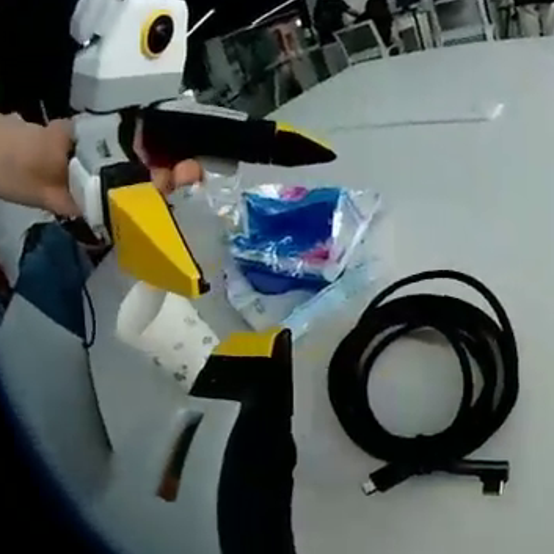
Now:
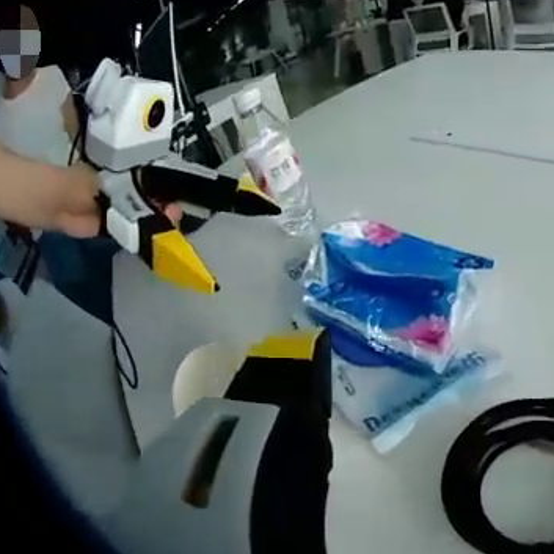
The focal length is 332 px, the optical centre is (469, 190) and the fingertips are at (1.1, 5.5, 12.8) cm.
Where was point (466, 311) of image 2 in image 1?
[355, 229]
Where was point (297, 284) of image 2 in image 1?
[229, 246]
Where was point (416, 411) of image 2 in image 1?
[306, 312]
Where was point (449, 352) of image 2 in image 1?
[339, 263]
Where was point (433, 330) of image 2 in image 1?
[327, 249]
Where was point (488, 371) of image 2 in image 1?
[372, 271]
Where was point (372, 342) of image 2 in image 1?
[280, 270]
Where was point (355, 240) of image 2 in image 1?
[272, 199]
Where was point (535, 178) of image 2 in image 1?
[437, 134]
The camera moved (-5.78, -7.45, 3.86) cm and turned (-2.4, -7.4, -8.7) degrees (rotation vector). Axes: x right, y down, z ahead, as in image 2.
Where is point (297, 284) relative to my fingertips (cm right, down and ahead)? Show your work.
In image 1: (229, 246)
Lens distortion: too large to triangulate
Estimated depth ≈ 28.4 cm
Right of the camera ≈ -16.8 cm
Down from the camera ≈ 9.3 cm
From the fingertips = (right, down, depth) - fingertips = (-16.8, 9.3, 28.4) - (1.1, 5.5, 12.8) = (-17.9, 3.8, 15.6) cm
Between the fingers? no
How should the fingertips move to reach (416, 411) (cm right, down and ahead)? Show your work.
In image 1: (306, 312)
Lens distortion: too large to triangulate
Estimated depth ≈ 15.5 cm
Right of the camera ≈ -3.0 cm
Down from the camera ≈ 12.5 cm
From the fingertips = (right, down, depth) - fingertips = (-3.0, 12.5, 15.5) - (1.1, 5.5, 12.8) = (-4.1, 7.0, 2.7) cm
Between the fingers? no
